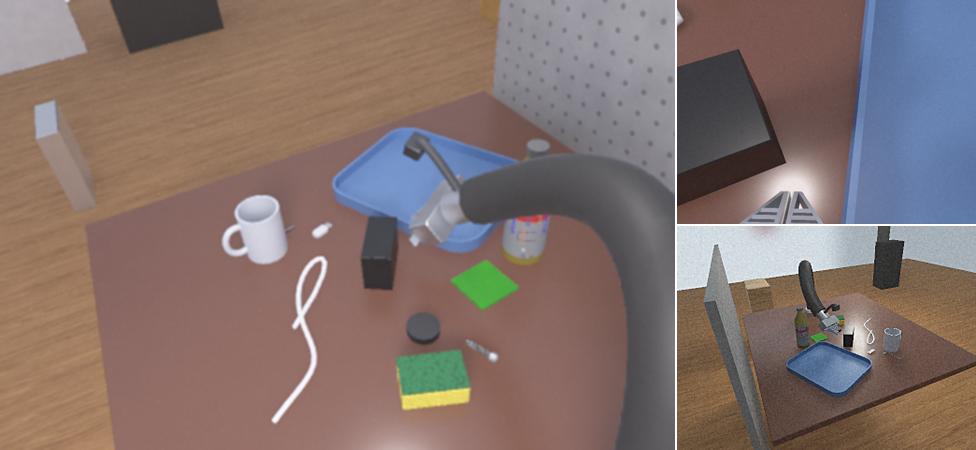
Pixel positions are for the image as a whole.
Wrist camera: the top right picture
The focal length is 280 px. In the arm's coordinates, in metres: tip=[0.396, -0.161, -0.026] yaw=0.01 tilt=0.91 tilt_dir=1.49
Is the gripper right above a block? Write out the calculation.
Block: at (693, 135)
Where the gripper would land if lowered straight down: (799, 198)
Error right in the picture ≈ -0.042 m
Error up in the picture ≈ 0.023 m
Picture right, in the arm's axes = (cos(yaw), sin(yaw)) = (cos(0.01), sin(0.01)) = (1.000, 0.010)
Picture up, in the arm's axes = (-sin(yaw), cos(yaw)) = (-0.010, 1.000)
Move = error right × picture right + error up × picture up = -0.042 × (1.000, 0.010) + 0.023 × (-0.010, 1.000) = (-0.042, 0.023) m
Goal = tip + move = (0.396, -0.161) + (-0.042, 0.023) = (0.354, -0.138) m
Length of the move = √((-0.042)² + 0.023²) = 0.048 m
Lined up (within 0.02 m)? 0.048 ≥ 0.02, so no
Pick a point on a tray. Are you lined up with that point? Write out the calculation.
Tray: at (964, 119)
Where the gripper would land if lowered straight down: (799, 198)
Error right in the picture ≈ 0.118 m
Error up in the picture ≈ 0.060 m
Picture right, in the arm's axes = (cos(yaw), sin(yaw)) = (cos(0.01), sin(0.01)) = (1.000, 0.010)
Picture up, in the arm's axes = (-sin(yaw), cos(yaw)) = (-0.010, 1.000)
Move = error right × picture right + error up × picture up = 0.118 × (1.000, 0.010) + 0.060 × (-0.010, 1.000) = (0.117, 0.061) m
Goal = tip + move = (0.396, -0.161) + (0.117, 0.061) = (0.513, -0.100) m
Length of the move = √(0.117² + 0.061²) = 0.132 m
Lined up (within 0.02 m)? 0.132 ≥ 0.02, so no
